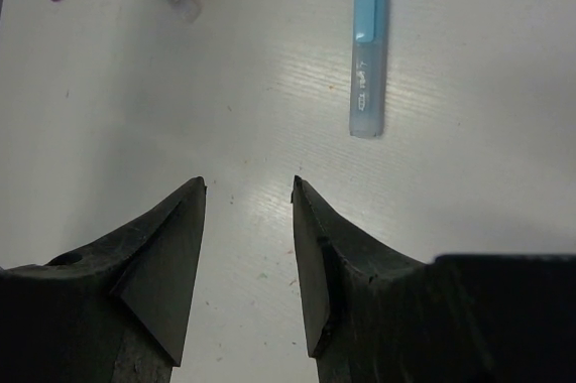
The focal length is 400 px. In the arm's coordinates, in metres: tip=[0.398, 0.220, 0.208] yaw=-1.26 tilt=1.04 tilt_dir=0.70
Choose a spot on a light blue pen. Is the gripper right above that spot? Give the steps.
Light blue pen: at (370, 0)
Where the gripper would land: (390, 171)
Error right in the image: about -0.007 m
Error up in the image: about 0.132 m
Image right, in the arm's axes = (cos(yaw), sin(yaw)) = (cos(-1.26), sin(-1.26)) = (0.306, -0.952)
Image up, in the arm's axes = (-sin(yaw), cos(yaw)) = (0.952, 0.306)
Move = error right * image right + error up * image up = -0.007 * (0.306, -0.952) + 0.132 * (0.952, 0.306) = (0.124, 0.047) m
New position = tip + move = (0.398, 0.220) + (0.124, 0.047) = (0.522, 0.267) m
Length of the move = sqrt(0.124^2 + 0.047^2) = 0.133 m
Lined up (within 0.02 m)? 0.133 >= 0.02, so no
